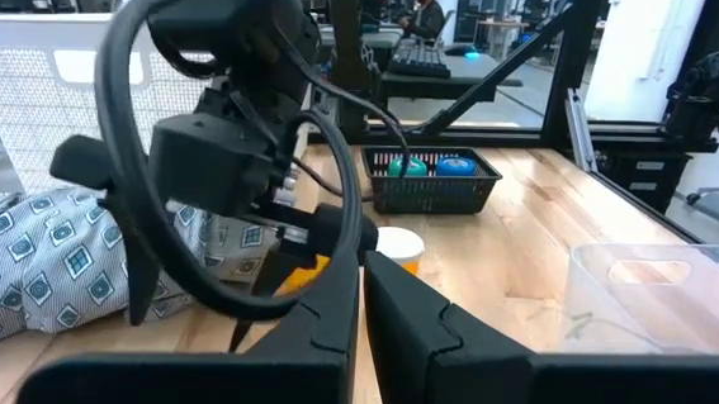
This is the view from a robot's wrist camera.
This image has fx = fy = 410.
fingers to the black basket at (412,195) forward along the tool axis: 14 in
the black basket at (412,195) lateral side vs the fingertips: right
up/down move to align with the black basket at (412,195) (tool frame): down by 4 in
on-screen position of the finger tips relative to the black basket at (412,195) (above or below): below
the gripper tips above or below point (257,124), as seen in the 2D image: below
